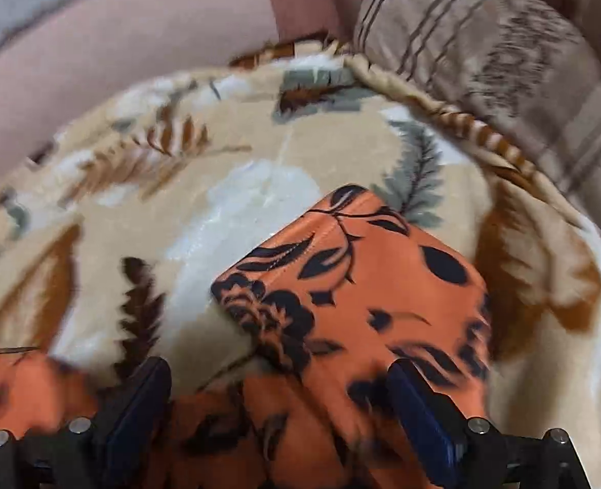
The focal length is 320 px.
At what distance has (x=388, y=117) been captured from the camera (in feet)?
0.86

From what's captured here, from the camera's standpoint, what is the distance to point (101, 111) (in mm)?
287

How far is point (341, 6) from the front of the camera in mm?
332

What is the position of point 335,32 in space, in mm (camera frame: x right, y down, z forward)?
(50, -274, 338)

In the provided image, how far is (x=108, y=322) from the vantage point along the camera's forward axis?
0.540ft

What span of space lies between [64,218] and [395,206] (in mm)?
271

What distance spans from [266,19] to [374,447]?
1.321 ft

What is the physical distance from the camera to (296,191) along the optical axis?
208 millimetres

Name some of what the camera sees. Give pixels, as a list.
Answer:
- striped brown blanket (501, 39)

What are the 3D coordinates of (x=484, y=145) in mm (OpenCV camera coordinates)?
(149, -82, 215)

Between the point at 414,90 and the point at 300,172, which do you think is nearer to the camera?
the point at 300,172

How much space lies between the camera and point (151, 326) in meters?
0.16

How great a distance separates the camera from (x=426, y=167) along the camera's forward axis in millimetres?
224

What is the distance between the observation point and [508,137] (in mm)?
198

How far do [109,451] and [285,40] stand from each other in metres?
0.40

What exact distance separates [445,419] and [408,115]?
0.873 ft

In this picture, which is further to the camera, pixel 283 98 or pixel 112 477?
pixel 283 98

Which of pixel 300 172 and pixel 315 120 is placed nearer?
pixel 300 172
